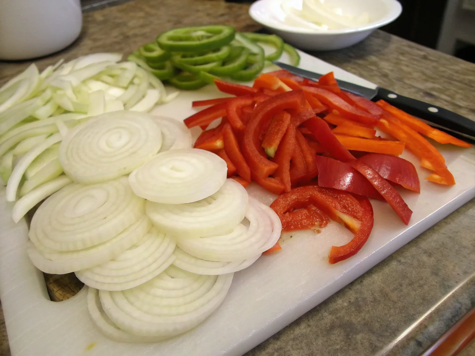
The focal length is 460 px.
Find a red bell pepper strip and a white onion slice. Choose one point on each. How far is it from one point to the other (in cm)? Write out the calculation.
Red bell pepper strip: pixel (261, 121), depth: about 36.2 cm
White onion slice: pixel (166, 303), depth: about 27.1 cm
Difference across the image: about 13.2 cm
Depth difference = 36.2 - 27.1 = 9.1 cm
Distance = sqrt(difference across the image^2 + depth difference^2) = sqrt(13.2^2 + 9.1^2) = 16.0 cm
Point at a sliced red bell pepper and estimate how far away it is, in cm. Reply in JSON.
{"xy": [421, 126], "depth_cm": 37.0}
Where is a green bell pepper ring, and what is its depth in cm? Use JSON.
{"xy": [196, 38], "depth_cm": 48.1}
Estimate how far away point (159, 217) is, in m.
0.290
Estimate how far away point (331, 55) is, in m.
0.535
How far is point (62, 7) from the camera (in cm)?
50.4
